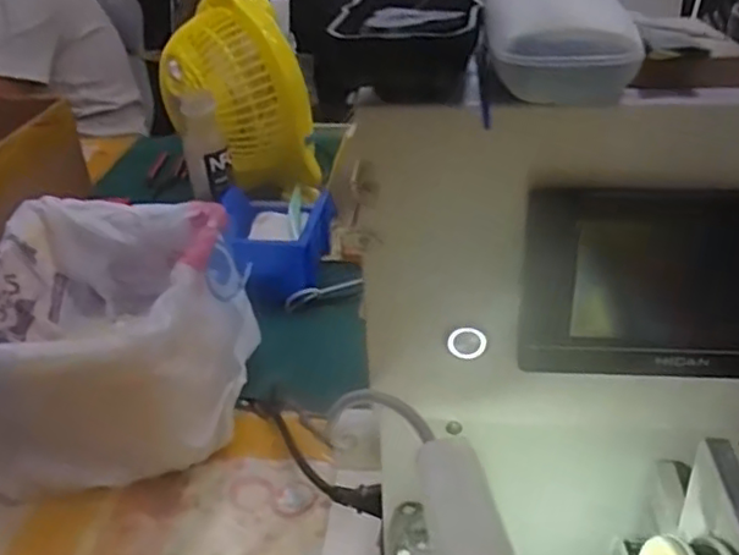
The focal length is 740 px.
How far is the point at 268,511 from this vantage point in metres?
0.57

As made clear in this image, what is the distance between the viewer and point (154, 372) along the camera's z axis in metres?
0.55

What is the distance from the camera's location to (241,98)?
102.9cm

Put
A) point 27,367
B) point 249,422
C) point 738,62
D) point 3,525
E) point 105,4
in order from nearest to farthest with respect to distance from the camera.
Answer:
point 738,62
point 27,367
point 3,525
point 249,422
point 105,4

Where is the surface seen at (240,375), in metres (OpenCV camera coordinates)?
(-0.110, 0.084, 0.632)

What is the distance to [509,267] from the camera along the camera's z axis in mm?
308

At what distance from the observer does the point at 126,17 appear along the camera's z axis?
220.4cm

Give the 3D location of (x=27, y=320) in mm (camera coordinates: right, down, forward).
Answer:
(-327, 41, 709)

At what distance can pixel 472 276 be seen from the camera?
0.31m

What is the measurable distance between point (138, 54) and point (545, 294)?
7.109 ft

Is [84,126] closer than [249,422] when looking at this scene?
No

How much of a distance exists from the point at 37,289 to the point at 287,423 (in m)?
0.30

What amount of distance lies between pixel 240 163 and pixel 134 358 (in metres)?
0.54

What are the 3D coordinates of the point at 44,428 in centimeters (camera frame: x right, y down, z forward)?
(-23.2, 10.8, 53.0)

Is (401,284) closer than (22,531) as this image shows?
Yes

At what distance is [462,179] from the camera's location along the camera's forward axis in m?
0.29

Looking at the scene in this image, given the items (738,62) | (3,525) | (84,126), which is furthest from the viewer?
(84,126)

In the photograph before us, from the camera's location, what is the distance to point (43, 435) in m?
0.54

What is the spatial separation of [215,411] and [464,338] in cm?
33.4

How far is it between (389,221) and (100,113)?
1.74 meters

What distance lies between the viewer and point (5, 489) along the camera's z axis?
582mm

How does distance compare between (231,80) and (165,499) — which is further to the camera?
(231,80)

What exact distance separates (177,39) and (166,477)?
681 millimetres
